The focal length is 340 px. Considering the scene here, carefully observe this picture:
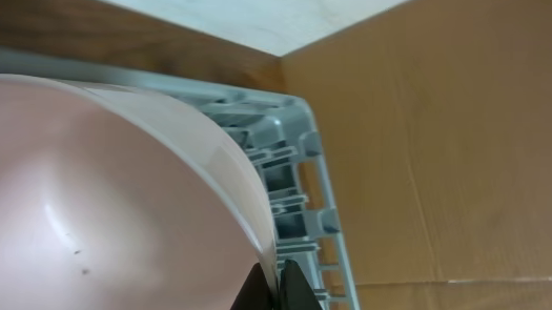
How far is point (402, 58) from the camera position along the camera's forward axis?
19.81 inches

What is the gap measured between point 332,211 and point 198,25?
0.914 feet

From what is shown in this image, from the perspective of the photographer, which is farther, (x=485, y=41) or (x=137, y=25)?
(x=485, y=41)

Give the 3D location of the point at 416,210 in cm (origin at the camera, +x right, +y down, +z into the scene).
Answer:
(20.8, 8.3, 50.5)

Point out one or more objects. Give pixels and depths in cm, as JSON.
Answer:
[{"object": "pale bowl", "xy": [72, 240], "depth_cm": 12.6}]

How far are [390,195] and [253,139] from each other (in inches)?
9.42

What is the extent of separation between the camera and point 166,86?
0.236 m

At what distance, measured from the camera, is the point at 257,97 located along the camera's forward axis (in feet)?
1.081

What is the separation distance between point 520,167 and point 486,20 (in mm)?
193

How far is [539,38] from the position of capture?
0.419 metres

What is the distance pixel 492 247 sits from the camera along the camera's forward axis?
1.503 ft

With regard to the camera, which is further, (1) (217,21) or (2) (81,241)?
(1) (217,21)

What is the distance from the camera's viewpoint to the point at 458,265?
481 mm

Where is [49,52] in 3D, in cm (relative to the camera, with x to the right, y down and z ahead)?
(-18.1, -8.3, 26.9)

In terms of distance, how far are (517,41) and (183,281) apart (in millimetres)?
488

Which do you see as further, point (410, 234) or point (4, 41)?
point (410, 234)

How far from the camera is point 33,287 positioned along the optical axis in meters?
0.118

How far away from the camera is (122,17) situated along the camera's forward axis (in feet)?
1.107
